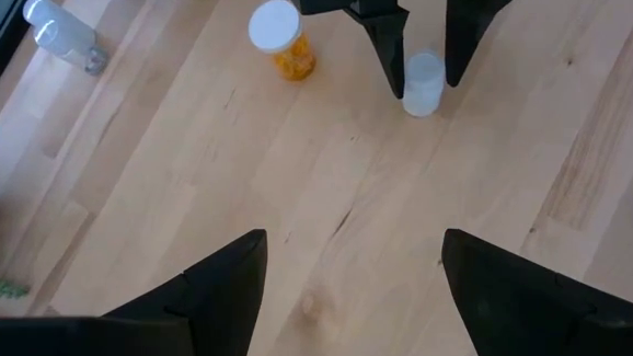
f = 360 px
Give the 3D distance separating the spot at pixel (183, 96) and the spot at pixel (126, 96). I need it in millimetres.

75

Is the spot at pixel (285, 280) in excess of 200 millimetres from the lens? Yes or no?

Yes.

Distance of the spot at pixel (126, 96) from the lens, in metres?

0.406

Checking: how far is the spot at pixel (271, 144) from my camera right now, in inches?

13.8

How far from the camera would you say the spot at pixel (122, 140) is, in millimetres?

395

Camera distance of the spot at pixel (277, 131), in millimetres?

350

